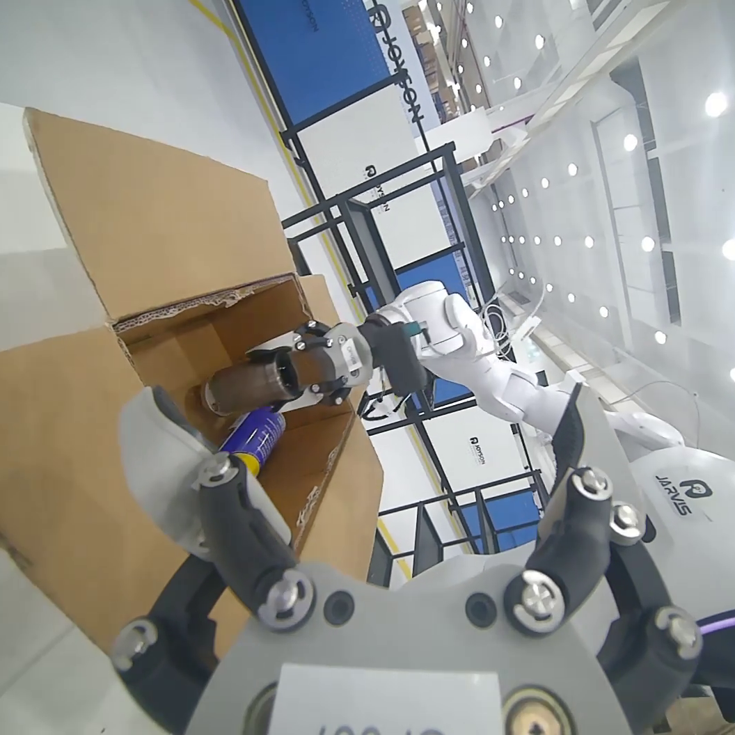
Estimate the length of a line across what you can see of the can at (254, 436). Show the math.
Actual size ≈ 5.8 cm
Edge pixels: (233, 424), (273, 448)
Size in the image = sqrt((273 - 233)^2 + (448 - 424)^2) = 47 px
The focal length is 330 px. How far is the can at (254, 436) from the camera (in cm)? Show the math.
Depth = focal length * actual size / size in the image = 330 * 5.8 / 47 = 40.7 cm
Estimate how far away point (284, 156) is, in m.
2.711
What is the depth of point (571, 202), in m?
5.108
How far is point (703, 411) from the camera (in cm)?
441.3
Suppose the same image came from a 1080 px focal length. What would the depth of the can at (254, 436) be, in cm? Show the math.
Depth = focal length * actual size / size in the image = 1080 * 5.8 / 47 = 133.3 cm
